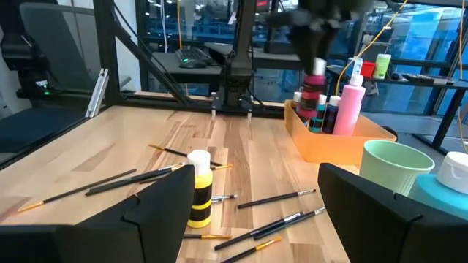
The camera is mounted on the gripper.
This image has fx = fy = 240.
If this photo were printed and then turned round through a half circle, which side would the green cup be on, right or left? left
Would sliding the yellow bottle at (199, 156) a little rightward in the image bring it nearer to the green cup? yes
